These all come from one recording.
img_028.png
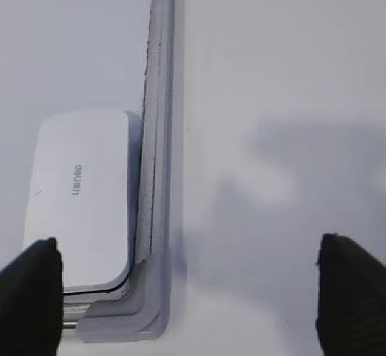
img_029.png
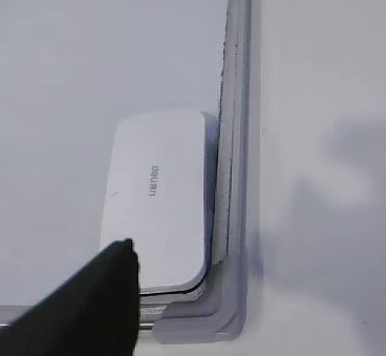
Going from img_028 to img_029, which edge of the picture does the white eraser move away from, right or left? left
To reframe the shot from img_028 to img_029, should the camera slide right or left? left
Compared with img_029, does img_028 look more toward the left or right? right
